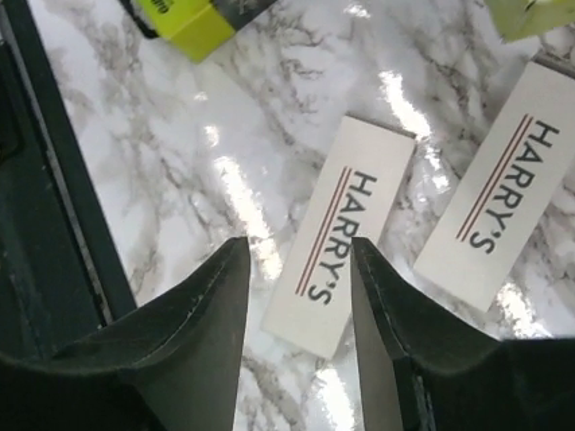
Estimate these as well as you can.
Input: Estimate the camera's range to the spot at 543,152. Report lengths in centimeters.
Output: I'd say 33.8 cm.
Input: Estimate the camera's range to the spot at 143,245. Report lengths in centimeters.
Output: I'd say 44.9 cm.
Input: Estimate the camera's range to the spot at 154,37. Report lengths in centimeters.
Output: I'd say 42.7 cm.
